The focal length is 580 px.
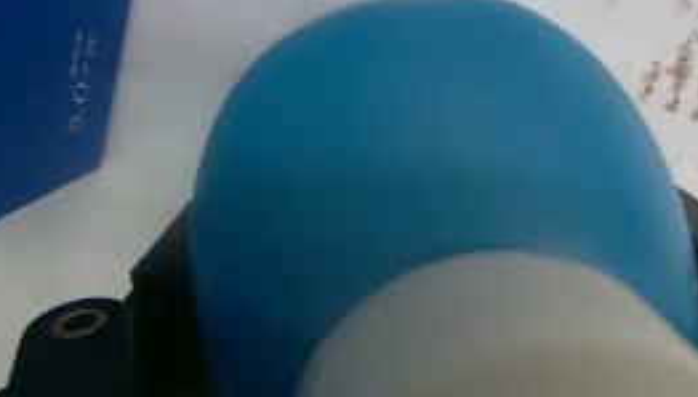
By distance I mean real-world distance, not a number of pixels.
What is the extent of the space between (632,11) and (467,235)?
0.17 m

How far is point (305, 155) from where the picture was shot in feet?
0.27

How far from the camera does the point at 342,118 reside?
3.22 inches

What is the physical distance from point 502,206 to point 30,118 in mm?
131

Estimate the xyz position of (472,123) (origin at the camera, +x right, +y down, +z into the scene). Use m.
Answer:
(0.017, -0.010, 0.079)

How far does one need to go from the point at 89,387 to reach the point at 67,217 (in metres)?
0.16

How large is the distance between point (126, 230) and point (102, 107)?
48 millimetres

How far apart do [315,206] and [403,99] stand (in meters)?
0.02

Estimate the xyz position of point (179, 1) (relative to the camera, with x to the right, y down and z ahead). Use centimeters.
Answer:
(-5.8, -6.8, 19.7)

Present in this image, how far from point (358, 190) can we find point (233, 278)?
2.2 centimetres

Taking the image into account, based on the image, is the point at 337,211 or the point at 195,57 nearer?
the point at 337,211

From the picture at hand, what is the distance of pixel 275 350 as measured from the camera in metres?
0.08

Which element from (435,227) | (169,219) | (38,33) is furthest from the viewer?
(169,219)

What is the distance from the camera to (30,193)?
0.541 ft

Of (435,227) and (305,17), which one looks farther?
(305,17)

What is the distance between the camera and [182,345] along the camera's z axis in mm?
94

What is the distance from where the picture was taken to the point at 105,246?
0.724ft

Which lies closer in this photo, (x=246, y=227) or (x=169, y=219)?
(x=246, y=227)

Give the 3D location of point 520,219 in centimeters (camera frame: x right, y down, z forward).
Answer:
(2.3, 0.3, 7.6)

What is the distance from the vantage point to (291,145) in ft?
0.27

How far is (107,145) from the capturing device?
21.0 cm

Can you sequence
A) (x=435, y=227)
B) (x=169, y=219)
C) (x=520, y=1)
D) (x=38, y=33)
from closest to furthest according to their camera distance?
(x=435, y=227)
(x=38, y=33)
(x=520, y=1)
(x=169, y=219)

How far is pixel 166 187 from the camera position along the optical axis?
0.21 m
